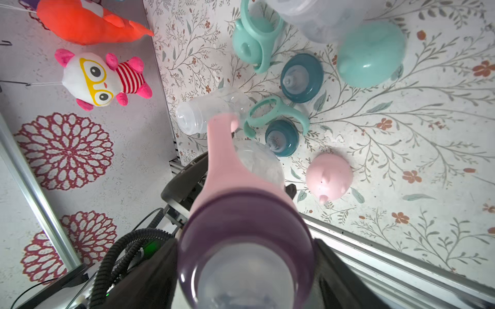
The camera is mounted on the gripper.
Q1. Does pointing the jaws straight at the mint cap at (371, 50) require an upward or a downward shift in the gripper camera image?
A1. up

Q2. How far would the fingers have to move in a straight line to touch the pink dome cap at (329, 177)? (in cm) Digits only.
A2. 20.1

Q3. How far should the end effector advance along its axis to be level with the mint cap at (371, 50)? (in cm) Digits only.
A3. 14.2

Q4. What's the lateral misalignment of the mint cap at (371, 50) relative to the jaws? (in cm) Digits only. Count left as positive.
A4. -12.9

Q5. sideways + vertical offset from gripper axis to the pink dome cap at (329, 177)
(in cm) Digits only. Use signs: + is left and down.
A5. (-12.1, 5.7)

